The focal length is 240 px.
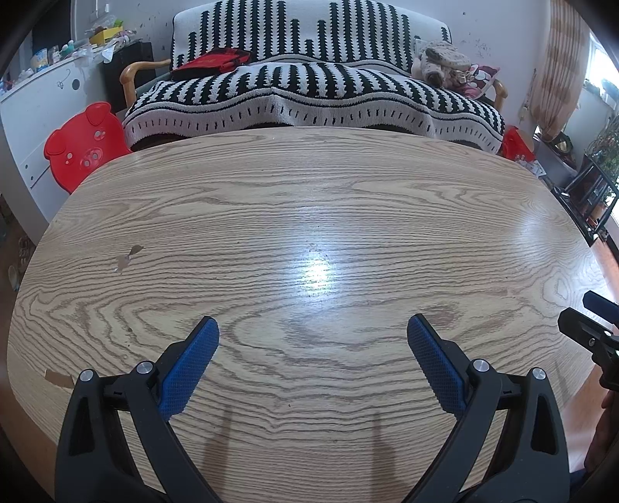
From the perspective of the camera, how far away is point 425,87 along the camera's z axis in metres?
0.685

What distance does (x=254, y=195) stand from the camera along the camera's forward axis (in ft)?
0.884

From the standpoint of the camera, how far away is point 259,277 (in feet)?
0.660

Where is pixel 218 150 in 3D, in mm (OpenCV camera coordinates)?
(-150, -162, 341)

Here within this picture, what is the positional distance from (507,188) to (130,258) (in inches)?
24.08

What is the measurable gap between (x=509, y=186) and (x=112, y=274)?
651 mm

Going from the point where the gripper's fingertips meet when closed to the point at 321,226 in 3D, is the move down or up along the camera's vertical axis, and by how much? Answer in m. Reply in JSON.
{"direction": "up", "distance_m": 0.059}

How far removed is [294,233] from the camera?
234 mm

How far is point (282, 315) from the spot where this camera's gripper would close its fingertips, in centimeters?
5.7

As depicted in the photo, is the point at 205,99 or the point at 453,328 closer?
the point at 453,328

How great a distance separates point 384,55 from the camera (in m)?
0.887

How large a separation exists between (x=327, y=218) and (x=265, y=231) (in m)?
0.067

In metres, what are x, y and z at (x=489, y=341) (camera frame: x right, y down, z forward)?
(0.166, 0.084, 0.163)

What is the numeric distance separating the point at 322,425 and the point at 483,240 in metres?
0.270

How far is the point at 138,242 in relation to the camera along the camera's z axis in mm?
220

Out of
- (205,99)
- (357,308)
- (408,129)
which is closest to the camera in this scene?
(357,308)

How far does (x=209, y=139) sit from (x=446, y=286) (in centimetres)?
43.0

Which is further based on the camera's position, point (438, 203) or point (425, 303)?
point (438, 203)

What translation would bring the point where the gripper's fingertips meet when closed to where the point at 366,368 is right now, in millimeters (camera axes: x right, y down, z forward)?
(41, 51, 25)

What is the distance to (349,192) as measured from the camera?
0.278 metres

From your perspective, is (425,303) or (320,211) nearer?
(425,303)

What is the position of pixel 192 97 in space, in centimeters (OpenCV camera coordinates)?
(-40.2, -51.9, 61.0)

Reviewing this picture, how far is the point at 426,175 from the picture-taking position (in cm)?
32.0

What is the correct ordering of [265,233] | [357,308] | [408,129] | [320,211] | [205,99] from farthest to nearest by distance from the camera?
[408,129] > [205,99] > [320,211] > [265,233] > [357,308]

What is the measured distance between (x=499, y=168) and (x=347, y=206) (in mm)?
424

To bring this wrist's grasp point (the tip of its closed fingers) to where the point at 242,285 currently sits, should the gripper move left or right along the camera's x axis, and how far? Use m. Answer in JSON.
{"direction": "left", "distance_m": 0.057}

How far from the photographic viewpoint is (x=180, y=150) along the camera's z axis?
0.350m
